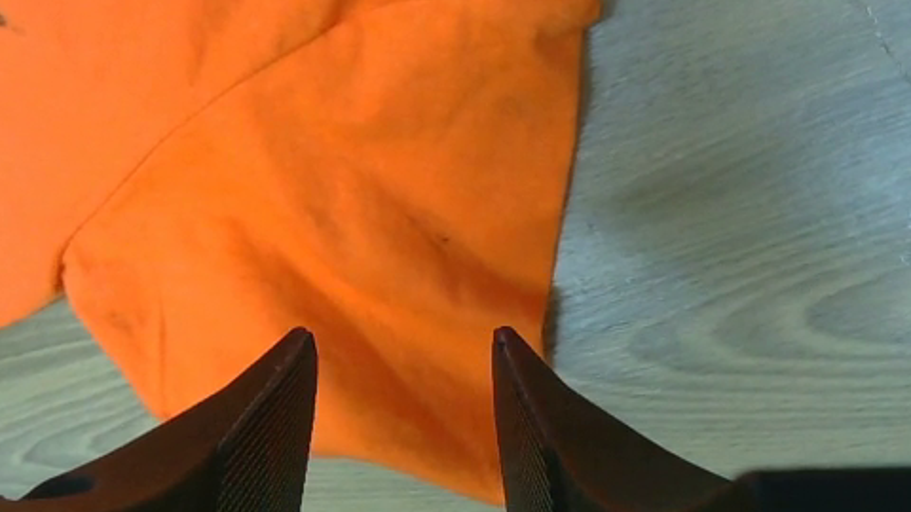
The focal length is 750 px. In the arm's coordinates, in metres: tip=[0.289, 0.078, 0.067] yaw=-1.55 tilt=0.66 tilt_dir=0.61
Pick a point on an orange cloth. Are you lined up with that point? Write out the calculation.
Orange cloth: pixel (217, 61)
Going straight down, the gripper lands at: (485, 262)
Offset right in the image ≈ -0.075 m
Offset up in the image ≈ 0.050 m
Image right, in the arm's axes = (cos(yaw), sin(yaw)) = (cos(-1.55), sin(-1.55)) = (0.021, -1.000)
Image up, in the arm's axes = (-sin(yaw), cos(yaw)) = (1.000, 0.021)
Move = offset right × image right + offset up × image up = -0.075 × (0.021, -1.000) + 0.050 × (1.000, 0.021) = (0.048, 0.076) m
Goal = tip + move = (0.289, 0.078) + (0.048, 0.076) = (0.337, 0.154) m
Length of the move = √(0.048² + 0.076²) = 0.090 m
Lined up (within 0.02 m)? 0.090 ≥ 0.02, so no
